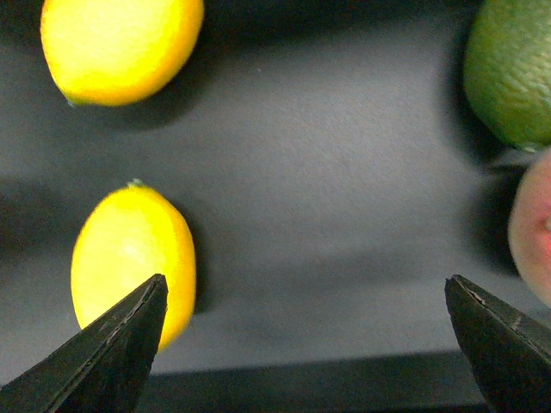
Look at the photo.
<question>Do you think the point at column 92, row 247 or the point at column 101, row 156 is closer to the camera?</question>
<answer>the point at column 92, row 247</answer>
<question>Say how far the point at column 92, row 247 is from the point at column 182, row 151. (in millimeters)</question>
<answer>72 mm</answer>
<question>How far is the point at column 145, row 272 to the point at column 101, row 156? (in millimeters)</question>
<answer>91 mm</answer>
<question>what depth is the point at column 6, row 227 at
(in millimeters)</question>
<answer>207 mm</answer>
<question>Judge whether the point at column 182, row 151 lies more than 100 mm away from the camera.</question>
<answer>yes</answer>
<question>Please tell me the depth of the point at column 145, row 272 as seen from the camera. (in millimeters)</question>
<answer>149 mm</answer>
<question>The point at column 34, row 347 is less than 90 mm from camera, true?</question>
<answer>no</answer>
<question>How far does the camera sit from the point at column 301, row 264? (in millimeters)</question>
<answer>186 mm</answer>
